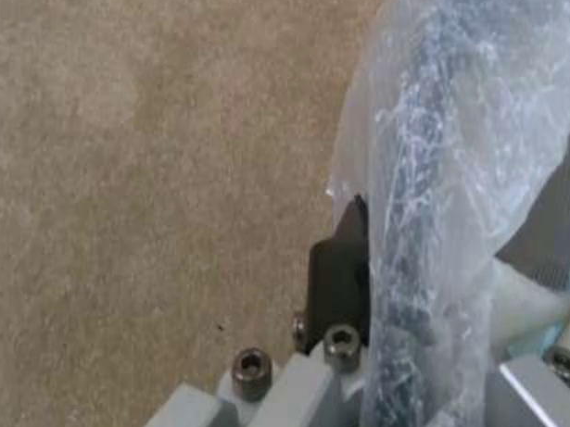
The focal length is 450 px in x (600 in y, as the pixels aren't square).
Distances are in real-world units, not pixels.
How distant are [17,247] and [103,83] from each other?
0.139 meters

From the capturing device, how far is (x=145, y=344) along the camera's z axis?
0.363 m

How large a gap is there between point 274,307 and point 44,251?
0.189m

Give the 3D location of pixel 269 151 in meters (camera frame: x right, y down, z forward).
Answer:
(-0.014, -0.045, 0.443)

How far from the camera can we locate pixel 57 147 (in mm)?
419

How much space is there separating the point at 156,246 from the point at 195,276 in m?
0.039

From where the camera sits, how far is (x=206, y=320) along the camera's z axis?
0.375 metres

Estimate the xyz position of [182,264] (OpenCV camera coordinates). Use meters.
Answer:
(-0.086, 0.032, 0.391)

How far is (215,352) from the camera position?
36.5cm

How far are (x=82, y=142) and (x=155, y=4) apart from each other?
0.472 feet

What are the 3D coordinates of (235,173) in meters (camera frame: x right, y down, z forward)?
(-0.045, -0.028, 0.430)

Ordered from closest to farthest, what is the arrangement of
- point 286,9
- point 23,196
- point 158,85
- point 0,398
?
point 0,398 → point 23,196 → point 158,85 → point 286,9

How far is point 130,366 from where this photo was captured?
13.99 inches

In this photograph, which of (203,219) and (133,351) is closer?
(133,351)

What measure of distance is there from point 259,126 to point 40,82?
0.666 ft

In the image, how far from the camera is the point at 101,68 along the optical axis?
45.6cm

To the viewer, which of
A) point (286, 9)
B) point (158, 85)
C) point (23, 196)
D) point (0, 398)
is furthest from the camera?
point (286, 9)

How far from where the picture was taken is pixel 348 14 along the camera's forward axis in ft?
1.725

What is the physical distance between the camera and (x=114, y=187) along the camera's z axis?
0.410 m

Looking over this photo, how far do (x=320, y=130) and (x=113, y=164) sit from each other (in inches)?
7.64

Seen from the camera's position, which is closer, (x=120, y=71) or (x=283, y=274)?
(x=283, y=274)

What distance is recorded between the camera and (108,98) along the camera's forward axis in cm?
44.4

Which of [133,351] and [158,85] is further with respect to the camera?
[158,85]
